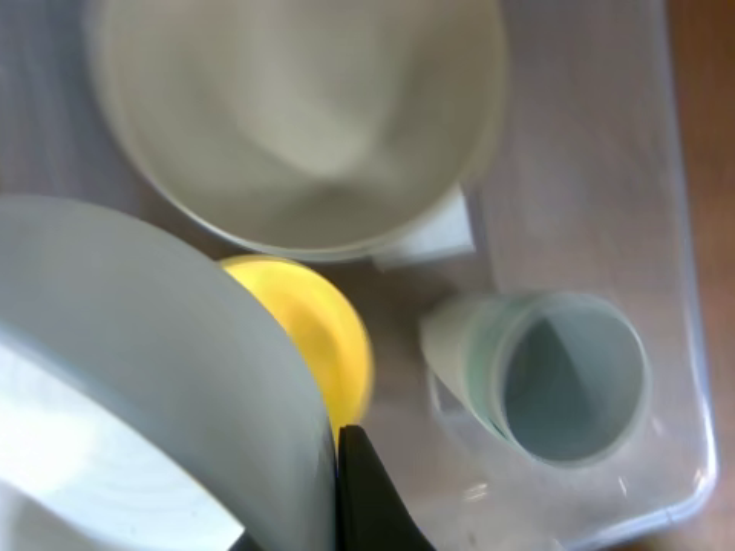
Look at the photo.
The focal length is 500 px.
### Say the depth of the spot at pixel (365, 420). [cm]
33.8

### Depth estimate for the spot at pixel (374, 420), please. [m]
0.339

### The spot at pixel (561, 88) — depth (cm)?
36.7

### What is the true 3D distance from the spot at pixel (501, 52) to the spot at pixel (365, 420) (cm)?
23.8

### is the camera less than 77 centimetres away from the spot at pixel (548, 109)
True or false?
True

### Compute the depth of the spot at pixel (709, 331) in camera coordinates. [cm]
41.0

